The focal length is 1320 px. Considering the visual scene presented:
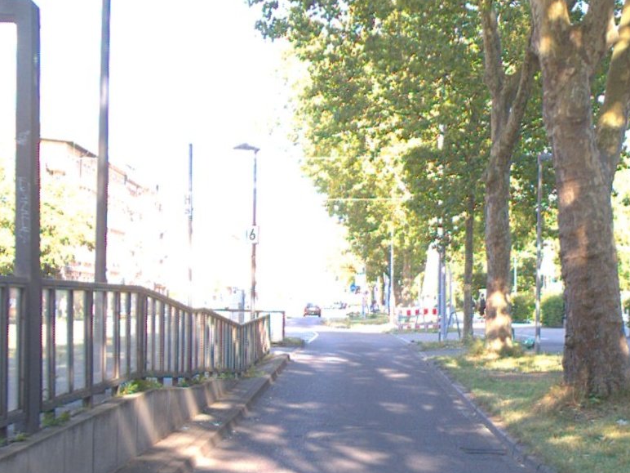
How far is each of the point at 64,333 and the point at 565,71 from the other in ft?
31.3

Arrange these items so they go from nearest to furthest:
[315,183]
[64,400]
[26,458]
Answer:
[26,458] < [64,400] < [315,183]

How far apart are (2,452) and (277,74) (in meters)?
55.9

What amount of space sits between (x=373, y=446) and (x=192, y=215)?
4488mm

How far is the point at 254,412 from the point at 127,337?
261 inches

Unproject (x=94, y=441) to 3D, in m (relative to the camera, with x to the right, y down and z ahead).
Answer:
(-1.61, 1.43, 9.70)

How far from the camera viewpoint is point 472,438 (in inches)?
625

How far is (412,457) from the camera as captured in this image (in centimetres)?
1366

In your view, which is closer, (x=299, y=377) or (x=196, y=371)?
(x=196, y=371)

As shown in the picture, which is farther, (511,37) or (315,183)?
(315,183)

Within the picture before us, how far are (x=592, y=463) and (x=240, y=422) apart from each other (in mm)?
6295

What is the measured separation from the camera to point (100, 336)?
10.8 m

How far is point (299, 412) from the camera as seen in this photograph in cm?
1864

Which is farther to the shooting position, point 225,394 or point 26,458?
point 225,394

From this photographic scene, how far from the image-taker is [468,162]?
3735 centimetres

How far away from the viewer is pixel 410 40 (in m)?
38.2

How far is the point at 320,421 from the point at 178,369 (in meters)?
2.75

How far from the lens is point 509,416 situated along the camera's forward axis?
55.4 ft

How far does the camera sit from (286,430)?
637 inches

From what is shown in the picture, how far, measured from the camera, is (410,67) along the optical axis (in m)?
39.7

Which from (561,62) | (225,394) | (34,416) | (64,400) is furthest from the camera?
(225,394)

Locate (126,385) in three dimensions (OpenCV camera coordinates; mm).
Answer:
(-1709, 1299, 12085)

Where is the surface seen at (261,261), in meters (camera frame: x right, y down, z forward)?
(-1.18, 0.53, 29.29)
